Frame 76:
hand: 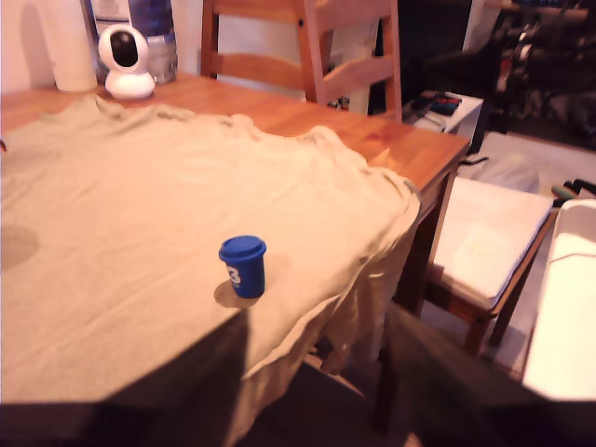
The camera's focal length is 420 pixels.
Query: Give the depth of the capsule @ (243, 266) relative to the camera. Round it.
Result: 12 inches
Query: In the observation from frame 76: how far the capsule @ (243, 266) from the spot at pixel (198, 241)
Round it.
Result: 4 inches
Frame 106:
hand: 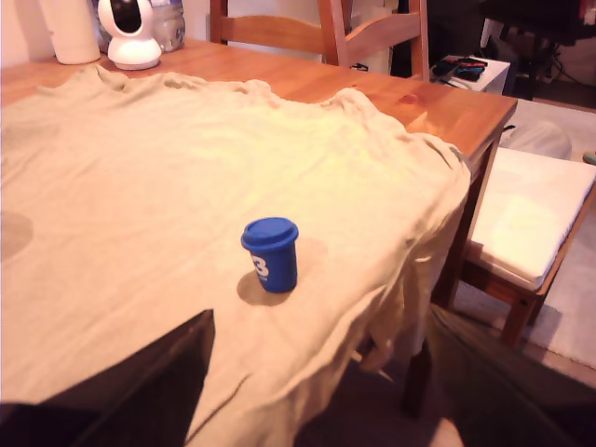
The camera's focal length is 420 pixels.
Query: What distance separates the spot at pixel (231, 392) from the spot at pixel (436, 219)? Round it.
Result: 9 inches
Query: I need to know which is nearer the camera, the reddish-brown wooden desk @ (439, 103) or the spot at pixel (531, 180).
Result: The reddish-brown wooden desk @ (439, 103)
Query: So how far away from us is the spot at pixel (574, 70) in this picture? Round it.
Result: 105 inches
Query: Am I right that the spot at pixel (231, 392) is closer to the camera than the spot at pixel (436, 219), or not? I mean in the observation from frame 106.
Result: Yes
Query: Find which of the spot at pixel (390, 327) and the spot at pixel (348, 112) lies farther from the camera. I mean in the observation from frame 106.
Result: The spot at pixel (348, 112)
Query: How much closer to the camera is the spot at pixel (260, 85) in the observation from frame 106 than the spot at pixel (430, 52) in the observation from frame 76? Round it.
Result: 55 inches
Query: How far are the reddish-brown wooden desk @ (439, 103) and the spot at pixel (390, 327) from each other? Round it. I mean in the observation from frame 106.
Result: 13 inches
